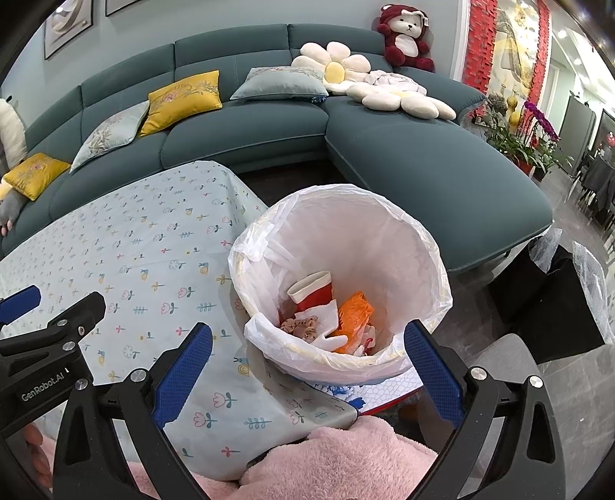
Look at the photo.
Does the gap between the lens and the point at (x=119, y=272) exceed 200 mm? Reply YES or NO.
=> YES
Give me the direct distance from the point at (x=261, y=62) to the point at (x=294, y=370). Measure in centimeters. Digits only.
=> 153.2
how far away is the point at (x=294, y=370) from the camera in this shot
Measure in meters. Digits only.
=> 0.197
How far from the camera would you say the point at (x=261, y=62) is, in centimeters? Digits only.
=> 103.1
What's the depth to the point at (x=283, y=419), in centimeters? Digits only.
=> 18.5
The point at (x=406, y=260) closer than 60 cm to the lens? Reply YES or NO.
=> YES
